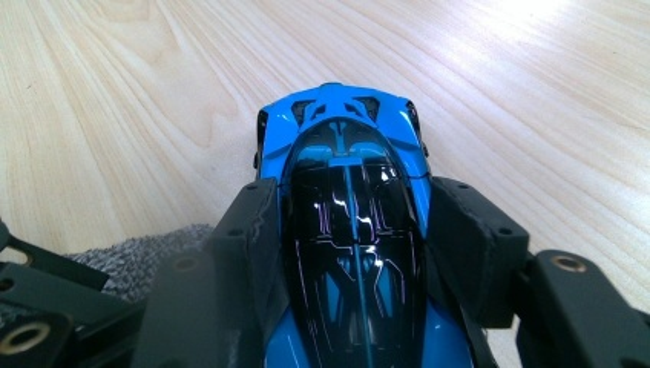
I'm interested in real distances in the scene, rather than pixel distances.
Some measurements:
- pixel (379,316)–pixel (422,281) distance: 0.014 metres
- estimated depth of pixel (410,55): 0.194 metres
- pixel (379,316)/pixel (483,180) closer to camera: pixel (379,316)
